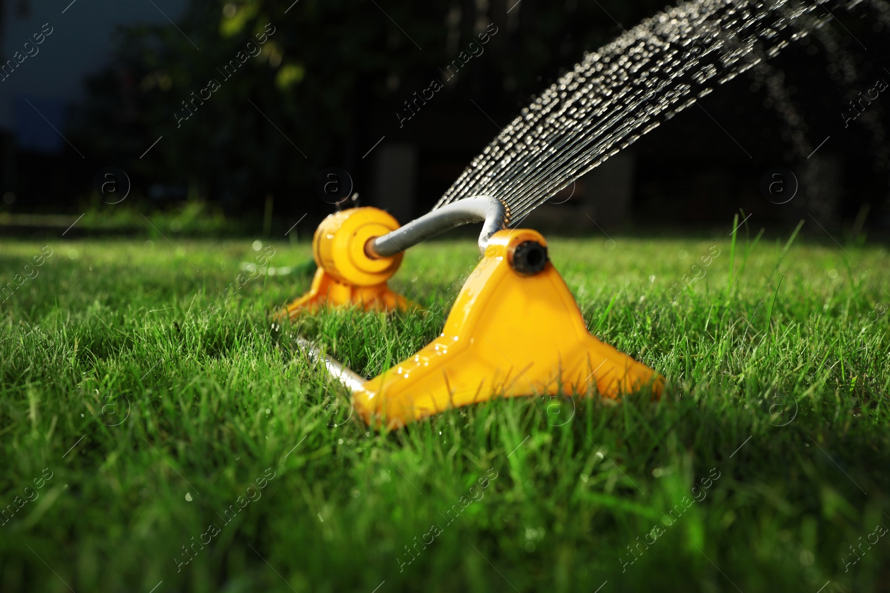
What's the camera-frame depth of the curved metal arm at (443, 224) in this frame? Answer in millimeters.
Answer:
624 mm
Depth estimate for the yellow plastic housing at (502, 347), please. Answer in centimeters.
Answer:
50.3 cm
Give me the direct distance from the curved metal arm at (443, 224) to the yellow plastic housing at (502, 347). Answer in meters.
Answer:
0.159 m
